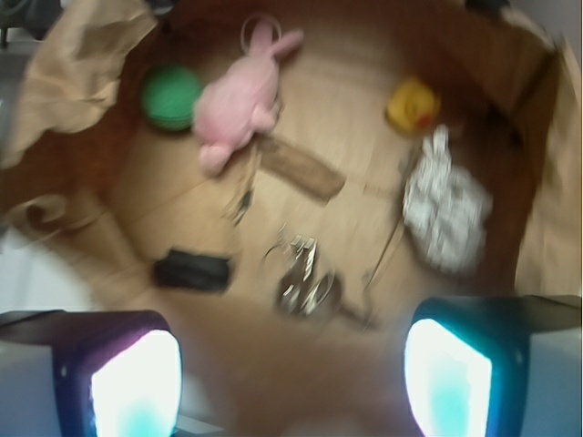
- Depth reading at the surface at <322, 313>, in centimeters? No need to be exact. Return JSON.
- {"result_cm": 21}
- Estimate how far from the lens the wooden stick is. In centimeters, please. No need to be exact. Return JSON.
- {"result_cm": 20}
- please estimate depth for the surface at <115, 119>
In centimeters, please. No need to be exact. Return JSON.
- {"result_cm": 20}
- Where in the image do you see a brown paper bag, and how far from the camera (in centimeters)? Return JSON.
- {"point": [65, 65], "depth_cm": 12}
